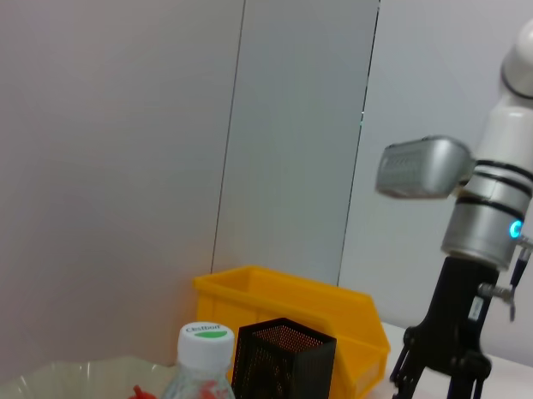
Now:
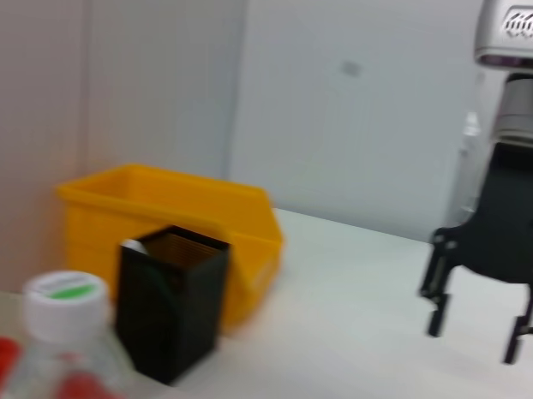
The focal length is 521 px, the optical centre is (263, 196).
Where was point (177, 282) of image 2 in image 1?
[286, 364]
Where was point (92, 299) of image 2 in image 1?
[225, 340]
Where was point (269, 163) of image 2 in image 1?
[381, 277]
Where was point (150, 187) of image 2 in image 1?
[268, 287]
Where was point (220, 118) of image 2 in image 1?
[335, 232]
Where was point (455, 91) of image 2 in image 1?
out of view
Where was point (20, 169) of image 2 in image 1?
[168, 261]
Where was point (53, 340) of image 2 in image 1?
[195, 367]
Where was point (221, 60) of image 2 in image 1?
[339, 181]
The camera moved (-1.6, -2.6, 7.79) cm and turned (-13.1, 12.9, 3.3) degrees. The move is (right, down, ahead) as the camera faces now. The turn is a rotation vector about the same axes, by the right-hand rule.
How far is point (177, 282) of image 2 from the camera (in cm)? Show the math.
In image 1: (286, 364)
Lens distortion: small
Corrected for the turn = (286, 364) rotated by (13.1, -12.9, -3.3) degrees = (175, 242)
Shift in y = 242 - 282 = -40 px
Pixels from centre = 242 - 196 = 46 px
Depth = (focal length × move down - pixels from centre × move ahead) / shift = (521 × (-2.6) - 46 × 7.79) / (-40) = (-1354.6 - 358.34) / (-40) = -1712.94 / (-40) = 42.8 cm
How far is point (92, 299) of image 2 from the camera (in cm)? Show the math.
In image 1: (225, 340)
Lens distortion: small
Corrected for the turn = (225, 340) rotated by (13.1, -12.9, -3.3) degrees = (111, 226)
Shift in y = 226 - 299 = -73 px
Pixels from centre = 226 - 196 = 30 px
Depth = (focal length × move down - pixels from centre × move ahead) / shift = (521 × (-2.6) - 30 × 7.79) / (-73) = (-1354.6 - 233.7) / (-73) = -1588.3 / (-73) = 21.8 cm
